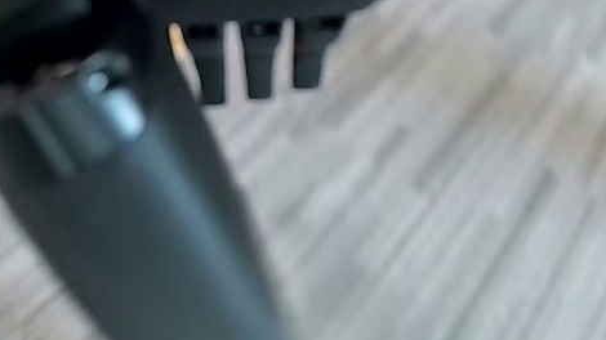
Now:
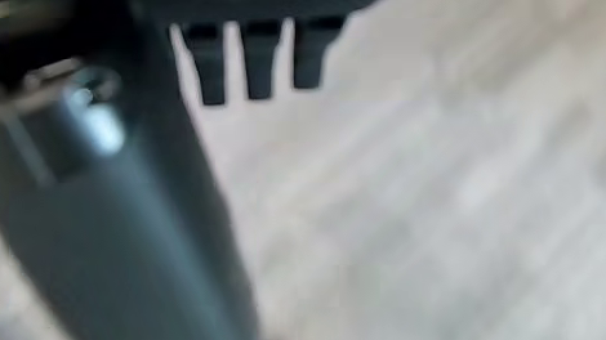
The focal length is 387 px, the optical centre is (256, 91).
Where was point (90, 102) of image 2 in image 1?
moved
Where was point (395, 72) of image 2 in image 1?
[244, 108]
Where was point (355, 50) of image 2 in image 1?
hidden
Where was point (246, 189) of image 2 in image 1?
hidden
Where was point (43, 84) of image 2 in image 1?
on the gripper
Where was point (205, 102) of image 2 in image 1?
on the gripper
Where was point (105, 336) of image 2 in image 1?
on the gripper
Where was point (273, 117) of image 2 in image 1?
hidden
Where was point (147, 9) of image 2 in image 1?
on the gripper
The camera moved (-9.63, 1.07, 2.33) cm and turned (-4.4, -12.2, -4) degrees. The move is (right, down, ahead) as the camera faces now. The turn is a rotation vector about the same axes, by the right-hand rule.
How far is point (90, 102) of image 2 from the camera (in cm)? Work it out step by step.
In image 1: it moved, so can't triangulate
Depth ≈ 6.5 cm
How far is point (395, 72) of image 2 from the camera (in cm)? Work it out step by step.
In image 1: (244, 108)
Lens distortion: small
With the camera's turn undone = (244, 108) rotated by (4.4, 12.2, 4) degrees = (327, 80)
Shift in x = 327 − 395 = -68 px
Pixels from centre = 327 − 256 = 71 px
Depth = (focal length × move right − pixels from centre × move ahead) ÷ shift = (387 × (-9.63) − 71 × 2.33) ÷ (-68) = (-3726.81 − 165.43) ÷ (-68) = -3892.24 ÷ (-68) = 57.2 cm
